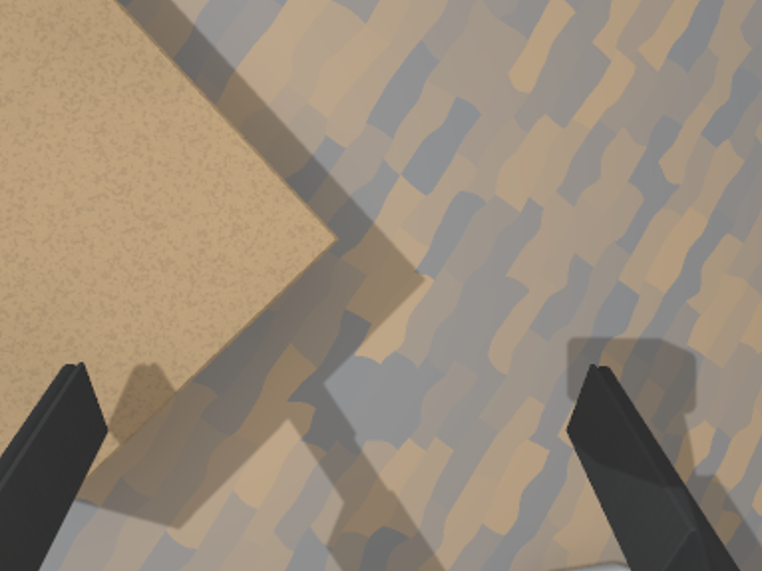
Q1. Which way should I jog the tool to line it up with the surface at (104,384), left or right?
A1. Left

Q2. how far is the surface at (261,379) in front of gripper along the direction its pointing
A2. 5 centimetres

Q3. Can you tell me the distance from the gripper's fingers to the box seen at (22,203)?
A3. 8 centimetres

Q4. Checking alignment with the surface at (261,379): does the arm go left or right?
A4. Left

